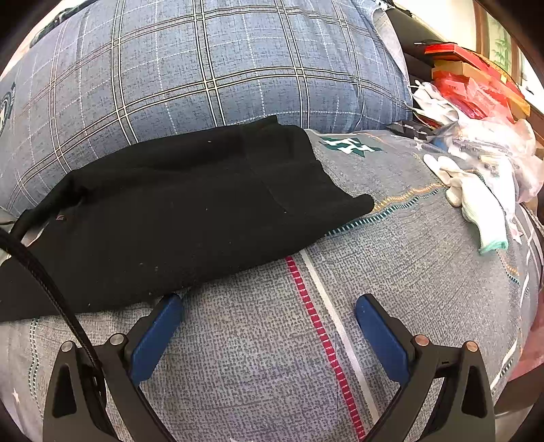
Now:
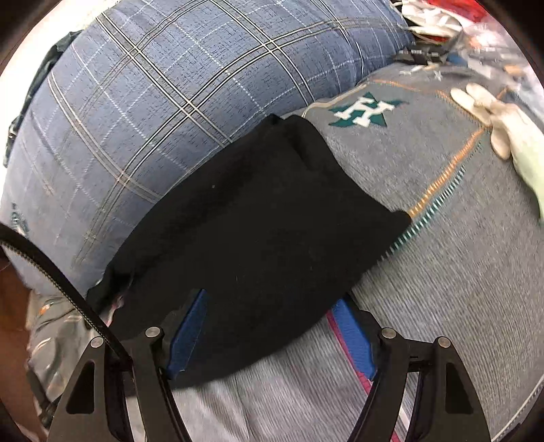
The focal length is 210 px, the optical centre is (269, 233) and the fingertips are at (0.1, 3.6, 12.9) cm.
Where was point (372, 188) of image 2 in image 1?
[343, 186]
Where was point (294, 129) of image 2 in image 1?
[290, 133]
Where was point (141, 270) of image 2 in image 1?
[99, 193]
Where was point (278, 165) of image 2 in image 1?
[268, 149]
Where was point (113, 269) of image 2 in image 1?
[72, 182]
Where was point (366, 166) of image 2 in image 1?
[341, 172]
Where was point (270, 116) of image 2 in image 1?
[273, 118]
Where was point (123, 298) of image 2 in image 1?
[64, 214]
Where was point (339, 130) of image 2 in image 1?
[325, 148]
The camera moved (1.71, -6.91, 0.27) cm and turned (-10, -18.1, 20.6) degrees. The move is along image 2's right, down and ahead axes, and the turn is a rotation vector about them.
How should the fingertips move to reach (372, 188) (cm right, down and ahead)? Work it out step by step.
In image 1: (343, 186)
Lens distortion: noticeable, but triangulation still works here
Without the rotation = (343, 186) rotated by (10, 18.1, -20.6) degrees = (402, 90)
Shift in y = 90 − 188 = -98 px
Pixels from centre = 90 − 233 = -143 px
Depth = (focal length × move down − pixels from centre × move ahead) ÷ shift = (210 × (-6.91) − (-143) × 0.27) ÷ (-98) = (-1451.1 − (-38.61)) ÷ (-98) = -1412.49 ÷ (-98) = 14.4 cm
Right of the camera ≈ 7.8 cm
Down from the camera ≈ -3.5 cm
Offset = (right, down, depth) − fingertips = (7.8, -3.5, 14.4) − (0.1, 3.6, 12.9) = (7.7, -7.1, 1.5) cm
Would the fingertips close on that exact spot? no
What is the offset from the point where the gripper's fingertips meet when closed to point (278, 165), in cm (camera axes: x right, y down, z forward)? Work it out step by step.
In image 1: (268, 149)
Lens distortion: small
Without the rotation = (268, 149) rotated by (10, 18.1, -20.6) degrees = (297, 94)
Shift in y = 94 − 165 = -71 px
Pixels from centre = 94 − 233 = -139 px
Depth = (focal length × move down − pixels from centre × move ahead) ÷ shift = (210 × (-6.91) − (-139) × 0.27) ÷ (-71) = (-1451.1 − (-37.53)) ÷ (-71) = -1413.57 ÷ (-71) = 19.9 cm
Right of the camera ≈ 0.9 cm
Down from the camera ≈ -6.7 cm
Offset = (right, down, depth) − fingertips = (0.9, -6.7, 19.9) − (0.1, 3.6, 12.9) = (0.8, -10.3, 7.0) cm
Would the fingertips close on that exact spot? no
